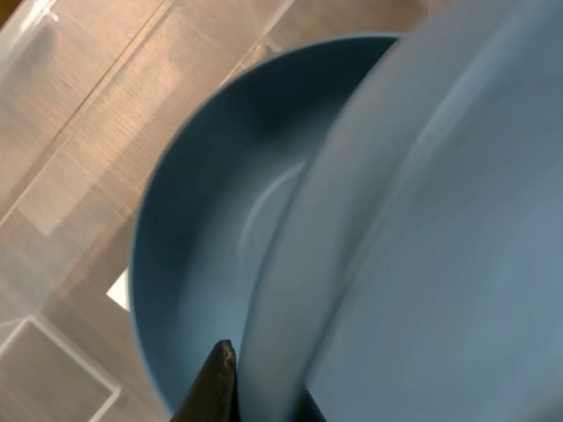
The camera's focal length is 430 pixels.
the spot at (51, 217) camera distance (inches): 9.5
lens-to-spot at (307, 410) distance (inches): 2.5
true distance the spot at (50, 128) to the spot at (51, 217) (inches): 2.0
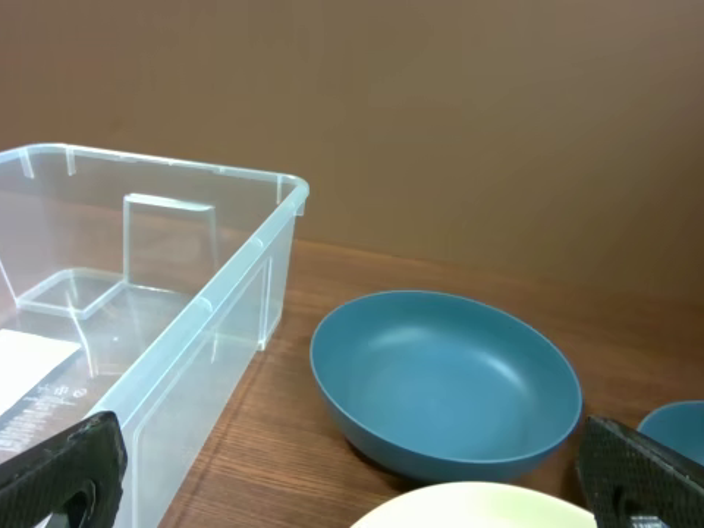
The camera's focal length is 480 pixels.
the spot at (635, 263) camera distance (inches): 23.0
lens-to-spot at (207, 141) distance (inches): 24.6
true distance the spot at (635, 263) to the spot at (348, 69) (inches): 16.8
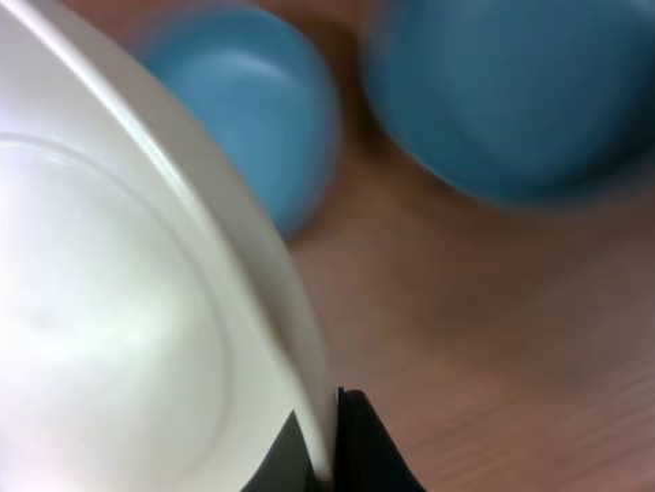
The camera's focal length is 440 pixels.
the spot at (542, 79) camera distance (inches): 12.1
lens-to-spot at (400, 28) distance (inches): 12.3
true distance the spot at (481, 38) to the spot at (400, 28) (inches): 2.5
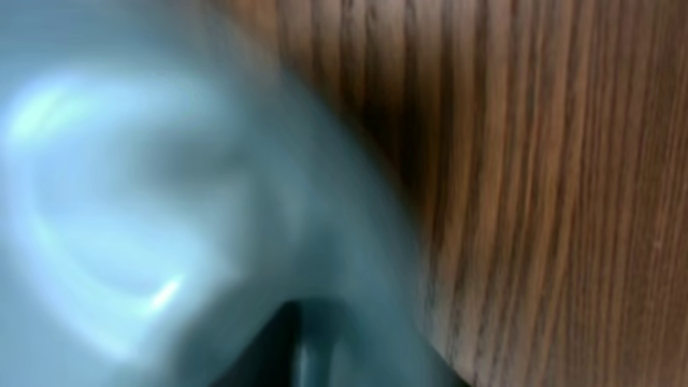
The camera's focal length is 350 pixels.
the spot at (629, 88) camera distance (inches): 3.0
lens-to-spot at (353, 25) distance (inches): 3.0
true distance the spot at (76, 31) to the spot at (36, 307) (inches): 3.2
